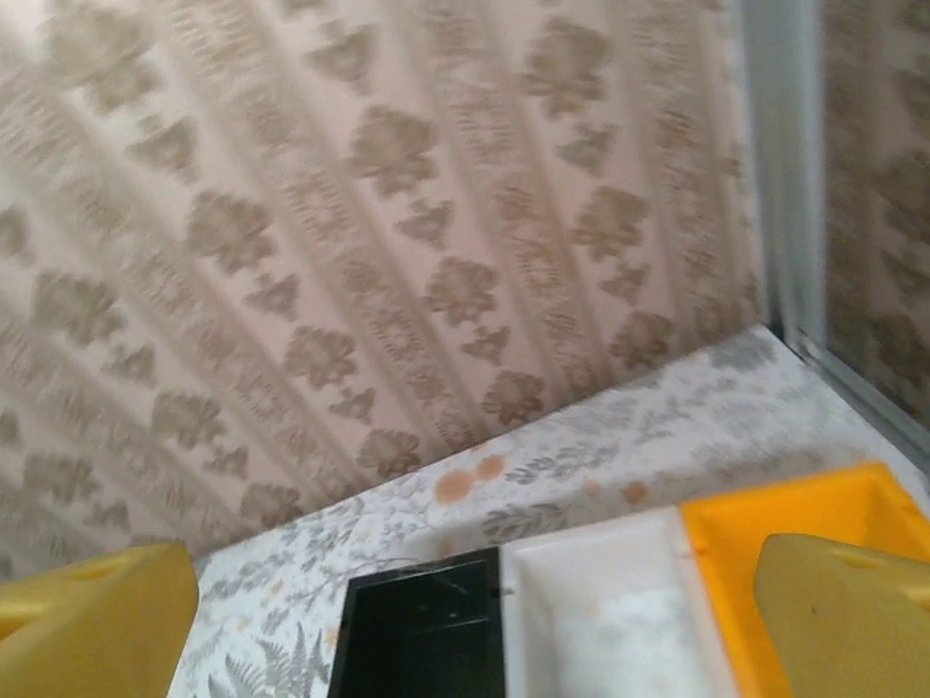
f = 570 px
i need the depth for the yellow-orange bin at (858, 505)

~33.8cm.

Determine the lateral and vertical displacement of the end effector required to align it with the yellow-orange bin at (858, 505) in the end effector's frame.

23.5cm right, 15.7cm down.

